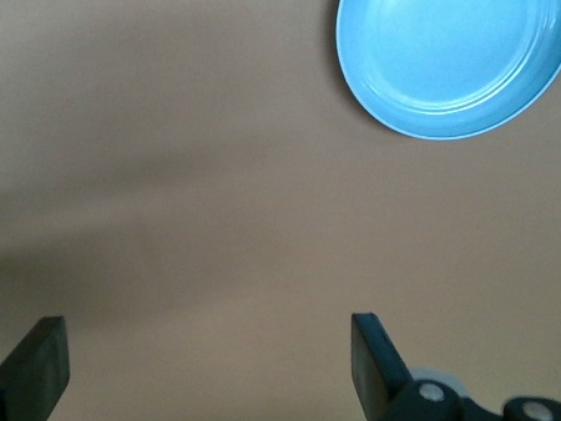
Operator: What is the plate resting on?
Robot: A beige surface
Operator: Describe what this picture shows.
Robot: A blue plate sits on a plain beige surface at the upper right, with the dark fingers of a gripper showing along the bottom edge.
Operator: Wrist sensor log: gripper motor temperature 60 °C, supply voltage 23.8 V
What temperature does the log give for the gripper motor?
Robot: The gripper motor temperature is 60 °C.
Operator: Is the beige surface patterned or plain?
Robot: It is plain, with only soft shadows and patches of light across it.
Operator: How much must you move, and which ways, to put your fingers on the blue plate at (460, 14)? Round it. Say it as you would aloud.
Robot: Right: twenty centimetres, then up: fourteen centimetres, then forward: twenty-five centimetres.
